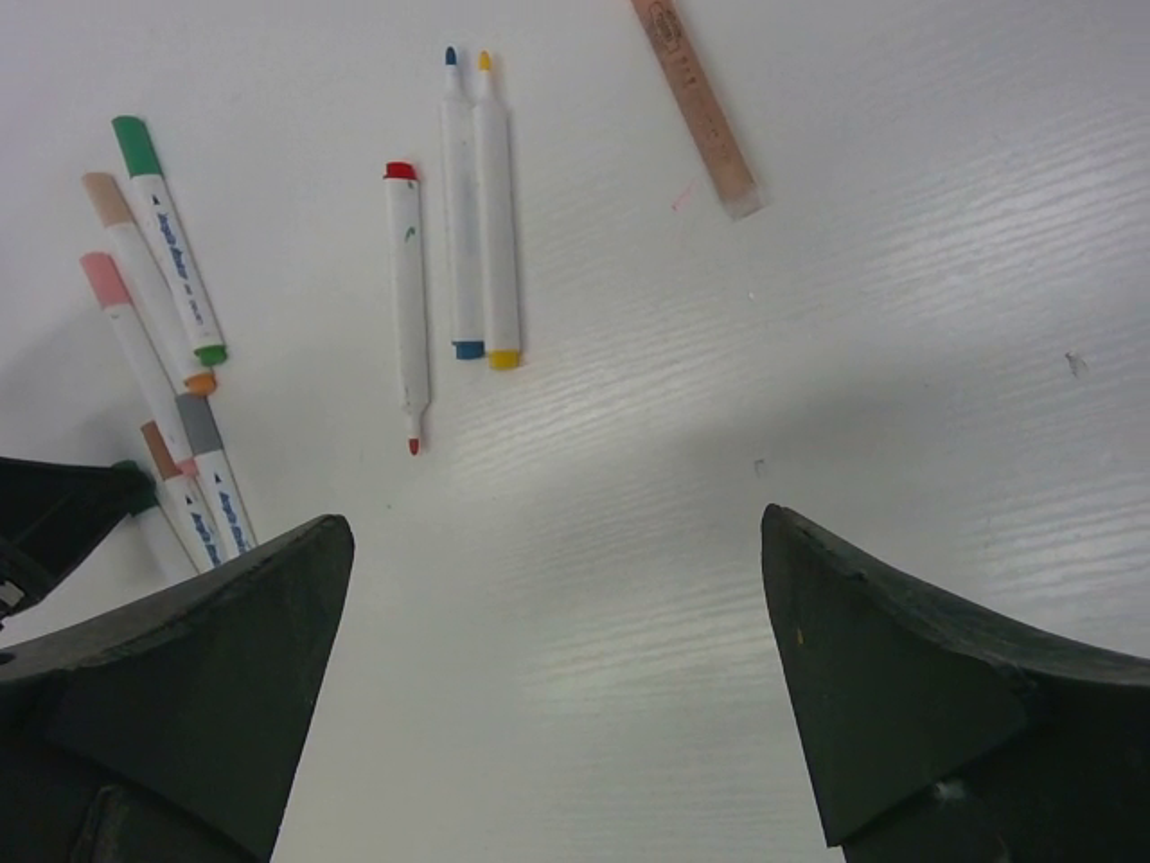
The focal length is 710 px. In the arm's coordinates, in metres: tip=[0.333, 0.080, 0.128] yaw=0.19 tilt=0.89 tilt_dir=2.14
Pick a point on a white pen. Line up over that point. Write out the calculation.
White pen: at (401, 187)
Spot straight below the gripper: (691, 473)
Offset right in the image ≈ -0.108 m
Offset up in the image ≈ 0.105 m
Image right, in the arm's axes = (cos(yaw), sin(yaw)) = (cos(0.19), sin(0.19)) = (0.982, 0.189)
Image up, in the arm's axes = (-sin(yaw), cos(yaw)) = (-0.189, 0.982)
Move = offset right · image right + offset up · image up = -0.108 · (0.982, 0.189) + 0.105 · (-0.189, 0.982) = (-0.126, 0.083) m
New position = tip + move = (0.333, 0.080) + (-0.126, 0.083) = (0.207, 0.163) m
Length of the move = √((-0.126)² + 0.083²) = 0.151 m
Lined up already (within 0.02 m)? 0.151 ≥ 0.02, so no
